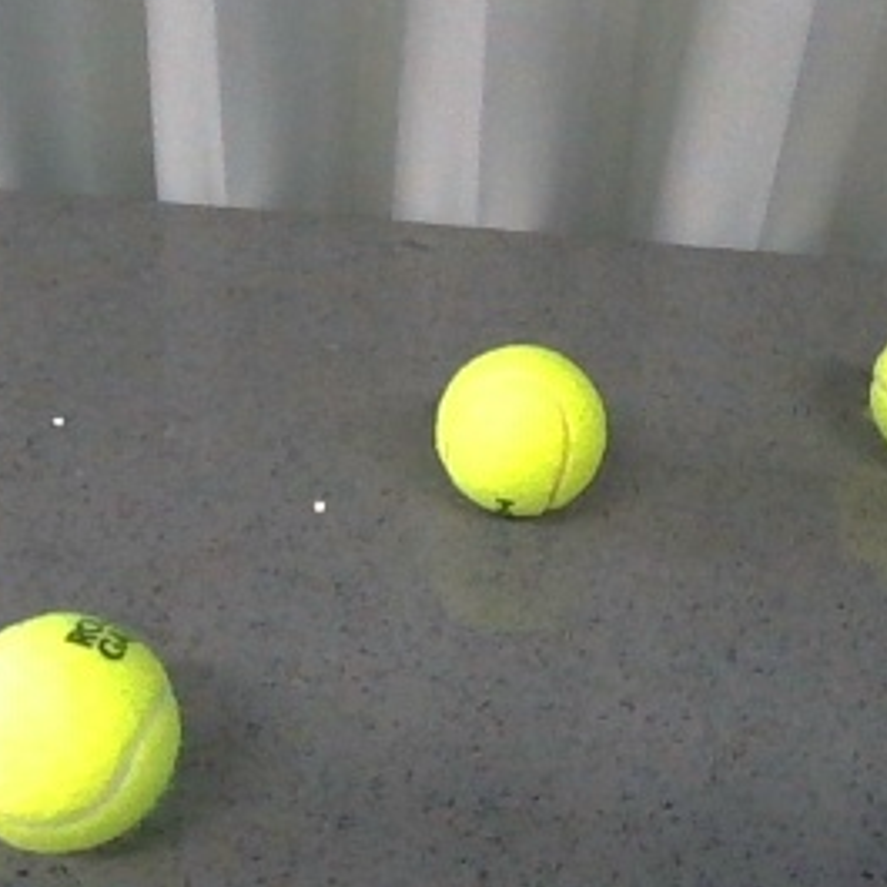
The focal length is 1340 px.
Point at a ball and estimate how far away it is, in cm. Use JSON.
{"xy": [68, 728], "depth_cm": 36.2}
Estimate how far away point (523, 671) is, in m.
0.462
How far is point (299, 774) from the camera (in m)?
0.418
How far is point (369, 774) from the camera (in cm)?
42.0
